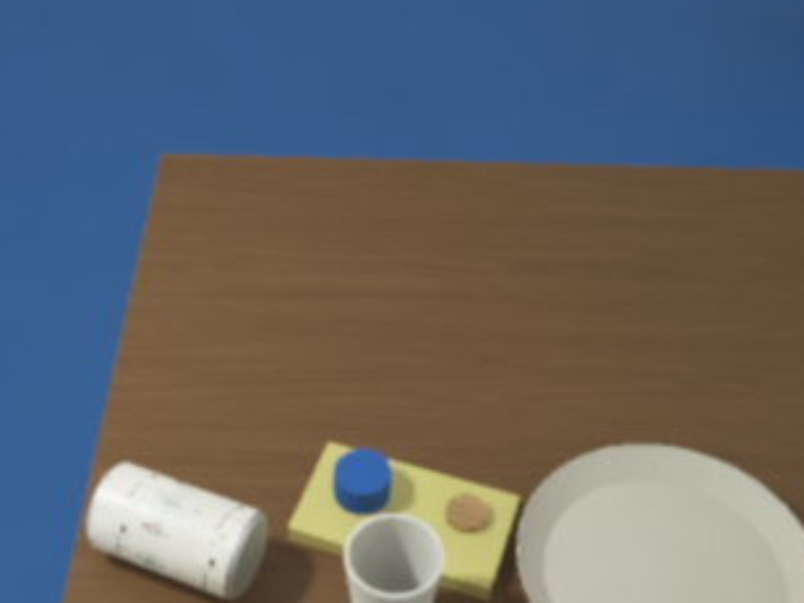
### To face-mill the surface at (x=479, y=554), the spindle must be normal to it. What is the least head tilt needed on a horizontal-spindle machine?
About 90 deg

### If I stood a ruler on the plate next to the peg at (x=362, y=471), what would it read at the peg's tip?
About 2.5 cm

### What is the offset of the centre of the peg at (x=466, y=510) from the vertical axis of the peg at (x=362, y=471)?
About 8.3 cm

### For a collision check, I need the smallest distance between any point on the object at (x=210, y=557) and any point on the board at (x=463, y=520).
About 2.2 cm

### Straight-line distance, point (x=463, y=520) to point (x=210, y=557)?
About 19.9 cm

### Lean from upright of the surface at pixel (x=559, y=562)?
About 90 deg

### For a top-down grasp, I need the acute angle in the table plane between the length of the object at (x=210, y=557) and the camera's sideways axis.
About 21 deg

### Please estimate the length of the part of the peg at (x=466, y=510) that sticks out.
About 0.6 cm

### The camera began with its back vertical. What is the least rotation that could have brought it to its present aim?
About 44 deg

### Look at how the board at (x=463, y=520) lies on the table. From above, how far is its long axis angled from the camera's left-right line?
About 18 deg

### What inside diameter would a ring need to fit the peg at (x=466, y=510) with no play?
About 3.3 cm

